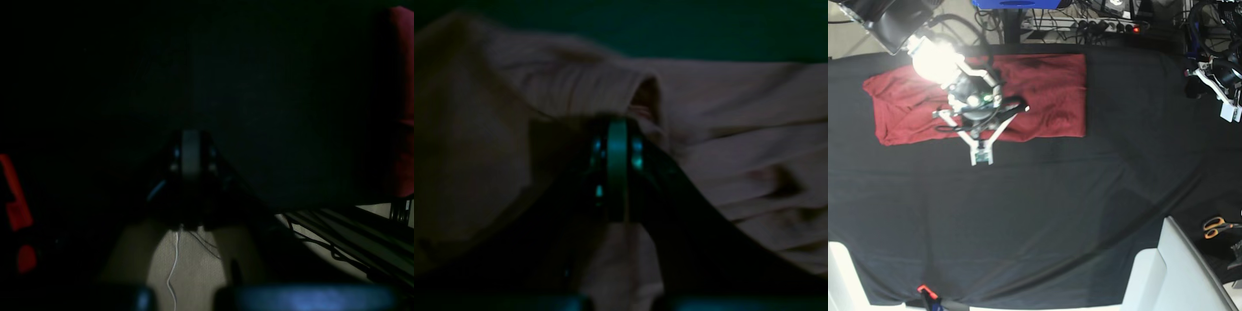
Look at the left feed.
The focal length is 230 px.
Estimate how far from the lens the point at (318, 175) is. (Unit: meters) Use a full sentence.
From the lens, the point at (318, 175) is about 0.227 meters away.

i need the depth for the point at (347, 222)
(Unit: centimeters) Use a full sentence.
The point at (347, 222) appears at a camera distance of 40.4 centimeters.

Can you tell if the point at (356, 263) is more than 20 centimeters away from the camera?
Yes

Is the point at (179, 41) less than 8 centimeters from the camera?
No

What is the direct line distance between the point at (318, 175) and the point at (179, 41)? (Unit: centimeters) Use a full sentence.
The point at (318, 175) and the point at (179, 41) sit about 17.0 centimeters from each other.

